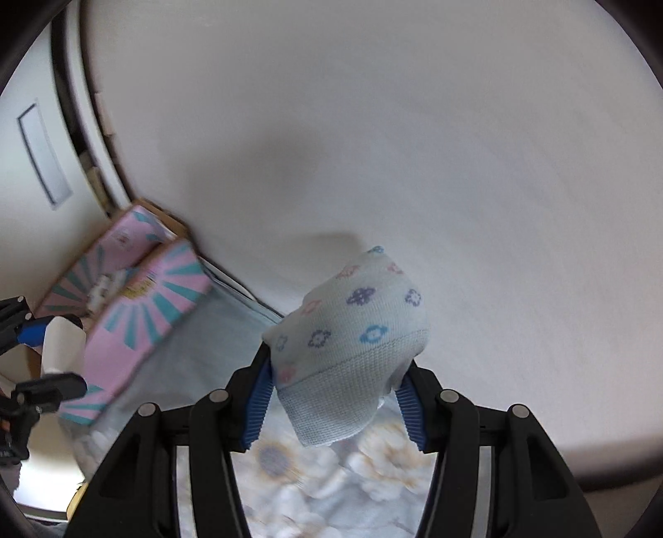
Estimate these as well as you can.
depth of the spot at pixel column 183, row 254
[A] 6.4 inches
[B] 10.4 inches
B
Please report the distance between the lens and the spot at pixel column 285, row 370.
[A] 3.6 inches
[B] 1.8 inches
A
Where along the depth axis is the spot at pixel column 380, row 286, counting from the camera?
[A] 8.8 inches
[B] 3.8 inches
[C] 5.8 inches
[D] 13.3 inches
B
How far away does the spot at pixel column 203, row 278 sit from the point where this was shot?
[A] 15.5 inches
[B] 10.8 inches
B
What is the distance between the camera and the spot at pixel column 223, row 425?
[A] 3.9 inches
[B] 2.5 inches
B
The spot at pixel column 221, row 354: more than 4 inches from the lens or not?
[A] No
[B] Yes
B
